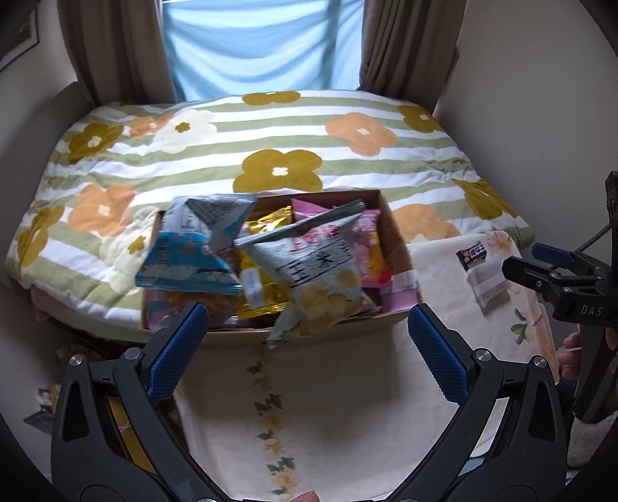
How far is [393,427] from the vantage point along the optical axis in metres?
0.235

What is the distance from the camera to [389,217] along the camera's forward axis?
0.303 m

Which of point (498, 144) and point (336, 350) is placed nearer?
point (336, 350)

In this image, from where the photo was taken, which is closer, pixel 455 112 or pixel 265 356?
pixel 265 356

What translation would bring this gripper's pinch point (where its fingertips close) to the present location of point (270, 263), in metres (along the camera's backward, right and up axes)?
(-0.051, -0.030, 0.014)

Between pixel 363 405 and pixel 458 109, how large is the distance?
1416 millimetres

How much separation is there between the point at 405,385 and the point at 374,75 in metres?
1.394

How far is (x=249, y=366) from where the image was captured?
0.279 meters

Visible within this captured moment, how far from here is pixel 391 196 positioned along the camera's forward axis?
708 millimetres

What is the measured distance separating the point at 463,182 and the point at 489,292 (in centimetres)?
58.3

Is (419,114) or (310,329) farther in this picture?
(419,114)

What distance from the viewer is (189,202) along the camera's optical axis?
0.713 feet

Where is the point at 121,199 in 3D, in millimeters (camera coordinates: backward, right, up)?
(-609, -636, 123)

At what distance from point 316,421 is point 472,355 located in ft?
0.896

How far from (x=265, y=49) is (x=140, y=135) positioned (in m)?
0.818

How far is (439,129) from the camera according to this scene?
958 mm

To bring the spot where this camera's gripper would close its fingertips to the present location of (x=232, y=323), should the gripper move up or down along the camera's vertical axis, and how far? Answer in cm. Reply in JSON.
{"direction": "down", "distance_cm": 6.0}

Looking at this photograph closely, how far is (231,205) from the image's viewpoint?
9.67 inches

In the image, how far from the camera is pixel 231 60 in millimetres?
1032

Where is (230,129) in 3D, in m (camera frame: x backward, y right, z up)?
(-0.837, -0.312, 0.422)

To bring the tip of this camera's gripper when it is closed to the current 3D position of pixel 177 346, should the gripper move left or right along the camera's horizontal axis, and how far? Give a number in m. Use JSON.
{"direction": "left", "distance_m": 0.053}

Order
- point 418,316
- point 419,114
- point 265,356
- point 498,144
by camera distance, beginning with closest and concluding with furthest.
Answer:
point 418,316, point 265,356, point 498,144, point 419,114

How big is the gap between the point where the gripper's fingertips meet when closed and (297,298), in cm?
4.8

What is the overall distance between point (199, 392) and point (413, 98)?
1.617 metres

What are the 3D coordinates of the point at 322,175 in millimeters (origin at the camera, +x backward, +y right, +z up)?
(-742, 39, 192)

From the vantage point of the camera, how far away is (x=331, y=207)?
1.072ft

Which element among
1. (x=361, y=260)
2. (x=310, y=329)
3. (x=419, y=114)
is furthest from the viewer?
(x=419, y=114)
